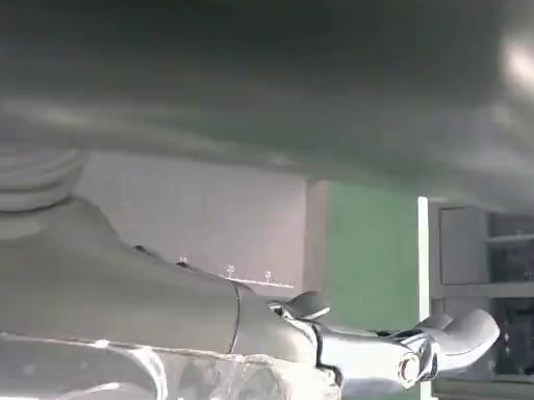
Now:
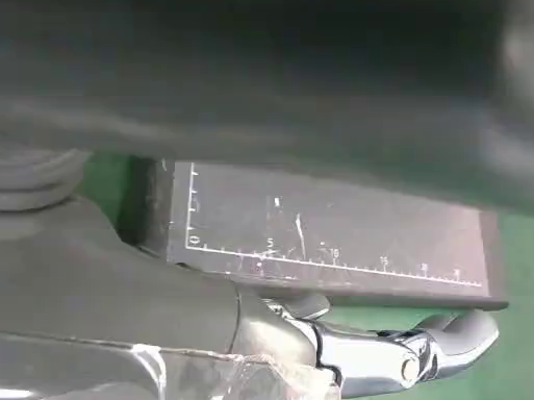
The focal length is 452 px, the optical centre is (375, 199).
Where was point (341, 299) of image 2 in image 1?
hidden
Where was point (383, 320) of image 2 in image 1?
hidden
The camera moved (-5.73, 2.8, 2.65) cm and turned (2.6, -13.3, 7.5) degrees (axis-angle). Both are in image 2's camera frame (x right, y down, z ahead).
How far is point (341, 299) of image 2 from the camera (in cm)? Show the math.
Match in image 1: hidden, so can't triangulate
Estimated depth ≈ 29.1 cm
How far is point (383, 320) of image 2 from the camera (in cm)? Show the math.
Match in image 1: hidden, so can't triangulate
Estimated depth ≈ 33.6 cm
